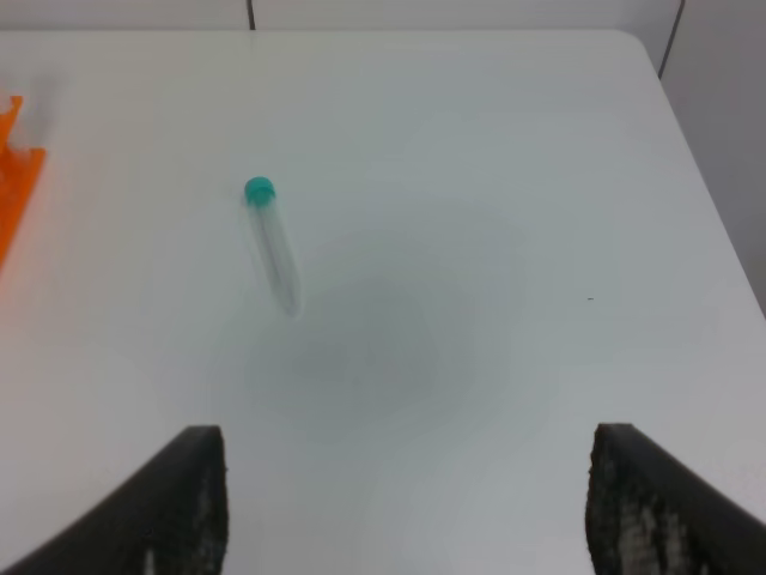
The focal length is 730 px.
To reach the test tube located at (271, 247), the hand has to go left.
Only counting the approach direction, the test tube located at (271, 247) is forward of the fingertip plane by 37.1 centimeters.
